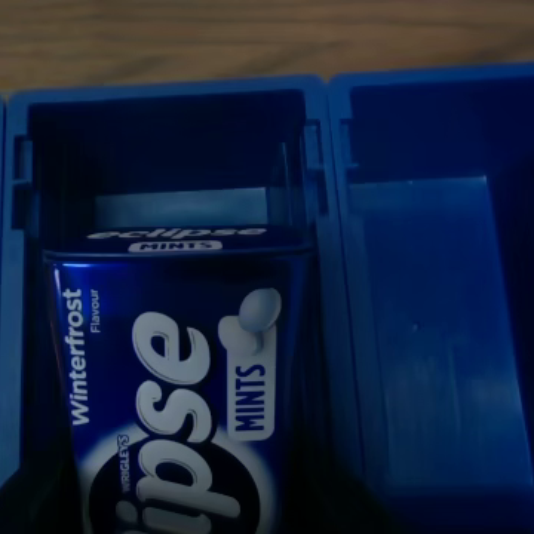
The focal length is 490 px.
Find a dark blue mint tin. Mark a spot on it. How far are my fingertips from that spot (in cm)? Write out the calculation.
Where the fingertips would meet: pixel (197, 420), depth ≈ 9.9 cm
Dark blue mint tin: pixel (168, 401), depth ≈ 6.5 cm
Forward = object depth − fingertip depth = 6.5 − 9.9 = -3.4 cm
Right of the fingertips ≈ -0.4 cm
Down from the fingertips ≈ -1.3 cm
Total distance = √(forward² + right² + down²) = √((-3.4)² + (-0.4)² + (-1.3)²) = 3.7 cm
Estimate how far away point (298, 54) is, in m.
0.24
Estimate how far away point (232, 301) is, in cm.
6.4
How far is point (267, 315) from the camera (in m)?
0.07
